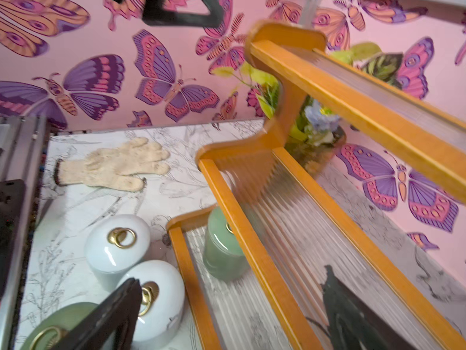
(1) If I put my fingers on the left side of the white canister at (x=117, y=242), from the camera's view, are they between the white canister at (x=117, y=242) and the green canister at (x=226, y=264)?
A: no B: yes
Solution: A
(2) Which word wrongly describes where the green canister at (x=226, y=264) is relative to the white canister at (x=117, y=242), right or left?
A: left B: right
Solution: A
